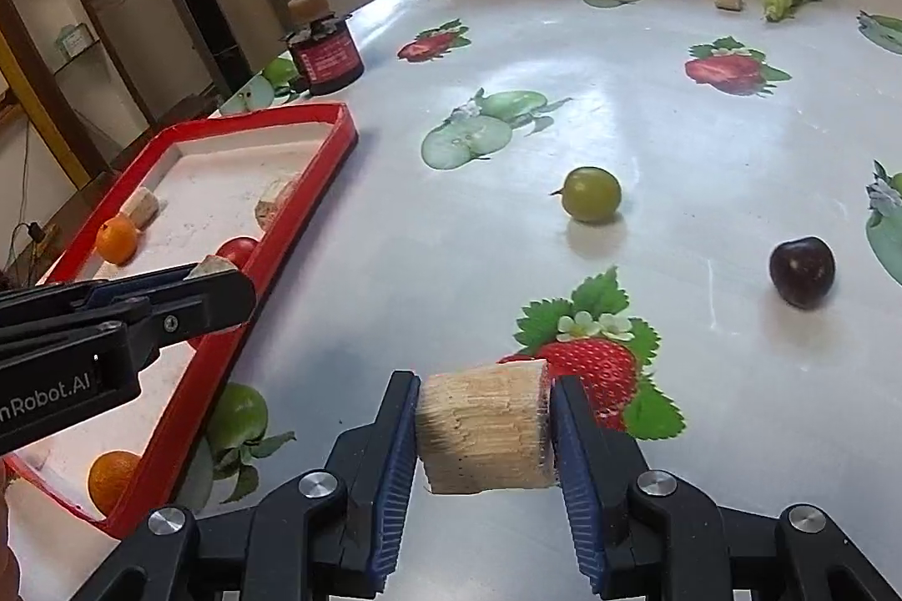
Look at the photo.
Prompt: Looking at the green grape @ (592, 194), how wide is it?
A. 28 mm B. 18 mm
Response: A. 28 mm

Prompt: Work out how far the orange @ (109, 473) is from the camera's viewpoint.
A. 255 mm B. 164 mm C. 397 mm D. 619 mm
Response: B. 164 mm

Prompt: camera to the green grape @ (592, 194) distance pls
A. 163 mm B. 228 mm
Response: B. 228 mm

